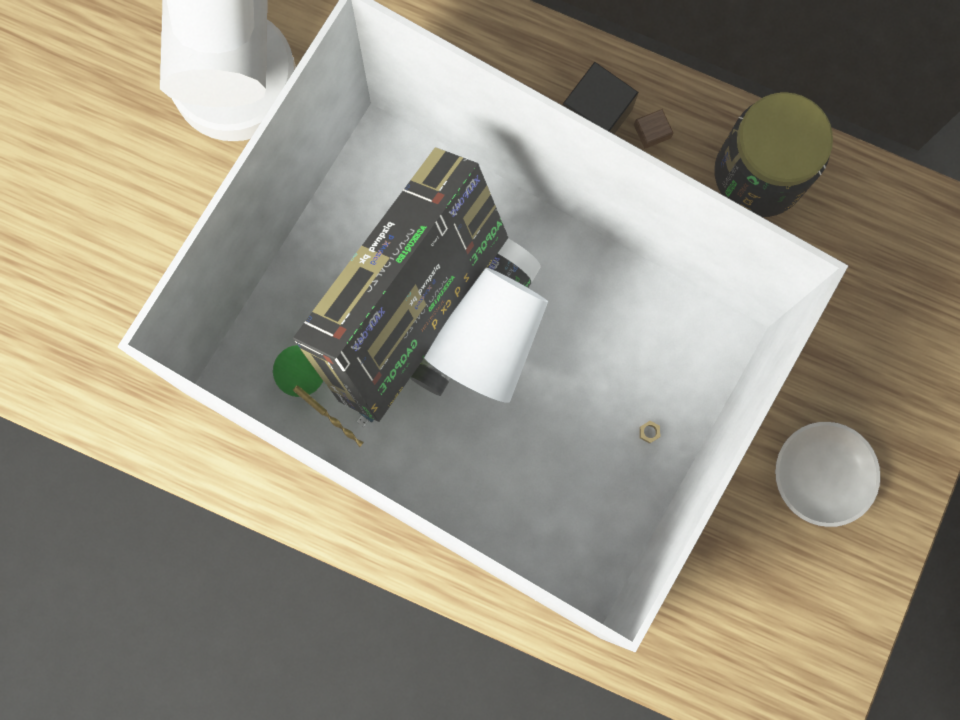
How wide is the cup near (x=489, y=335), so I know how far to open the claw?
Probably around 6 centimeters.
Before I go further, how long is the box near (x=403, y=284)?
Roughly 19 centimeters.
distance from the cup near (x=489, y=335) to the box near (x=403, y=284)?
It comes to 8 centimeters.
